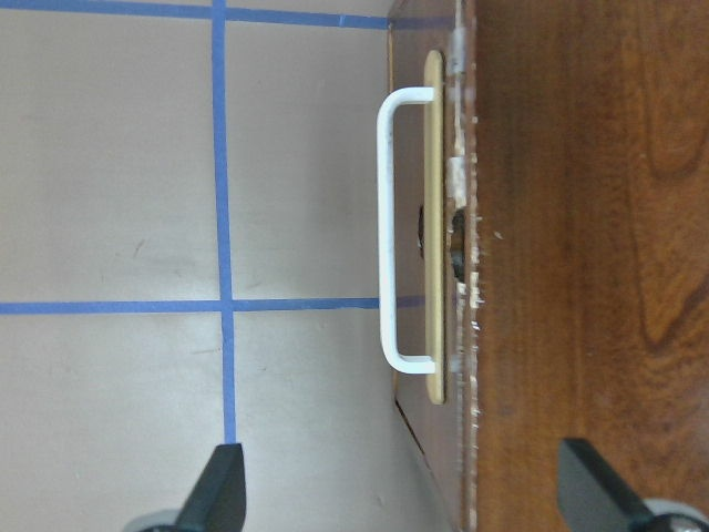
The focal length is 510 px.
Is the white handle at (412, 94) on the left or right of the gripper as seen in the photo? Easy: right.
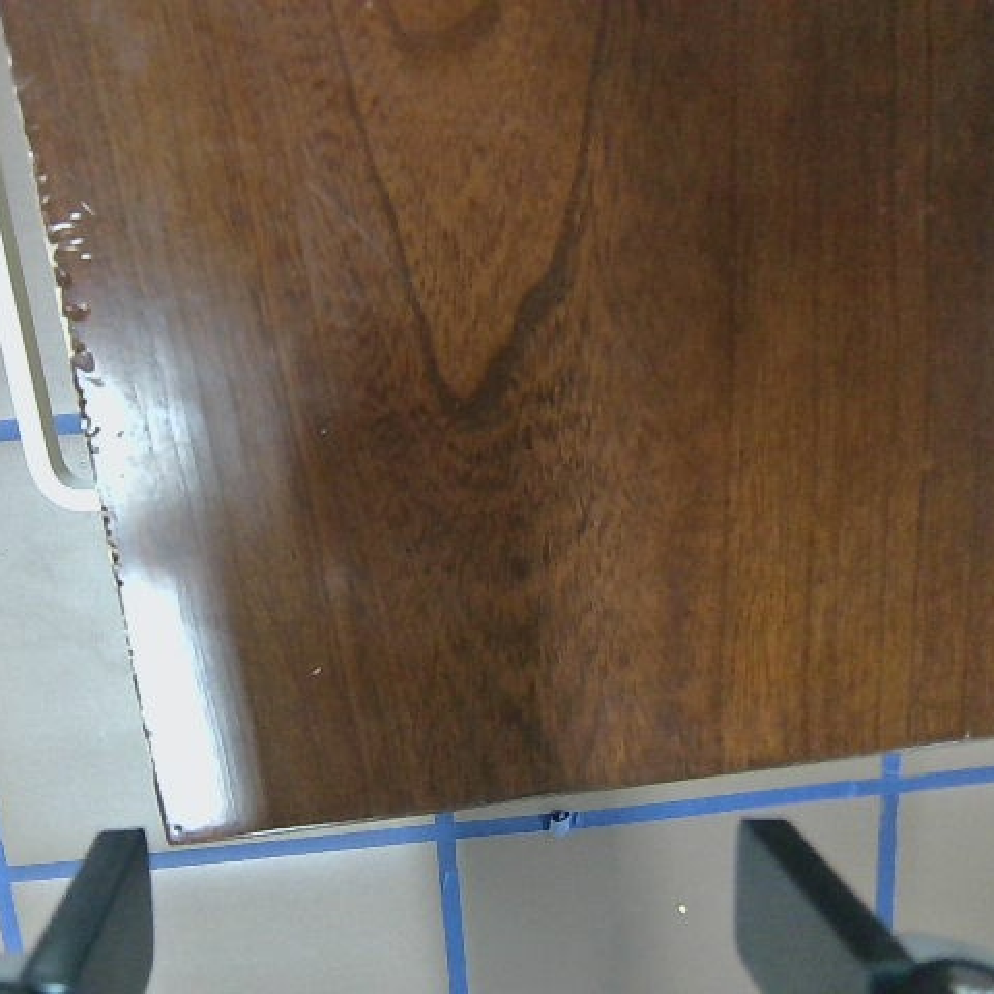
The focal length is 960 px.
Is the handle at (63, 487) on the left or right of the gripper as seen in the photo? Easy: left.
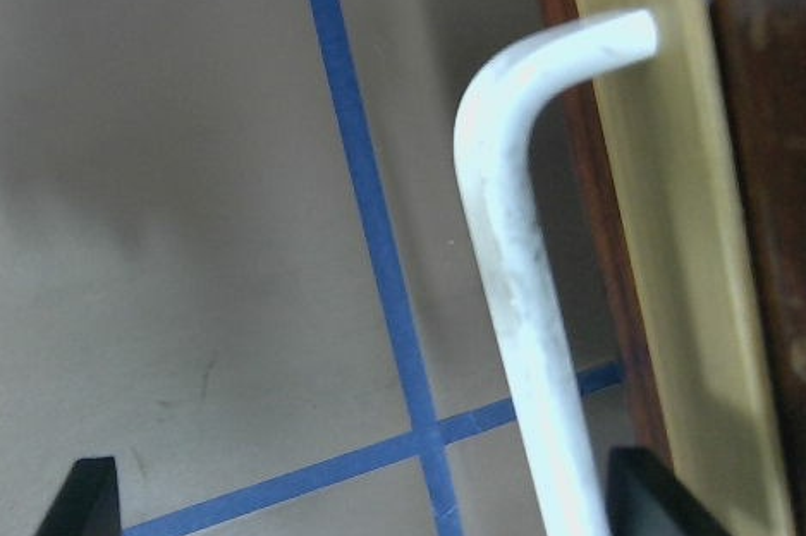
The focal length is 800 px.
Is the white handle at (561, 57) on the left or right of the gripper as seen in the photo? Easy: right.
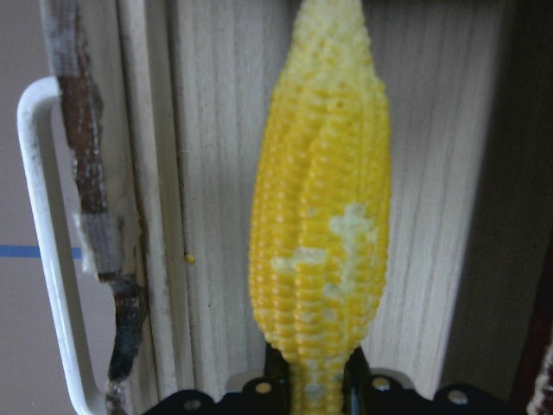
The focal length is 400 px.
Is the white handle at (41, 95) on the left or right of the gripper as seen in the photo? Easy: left.
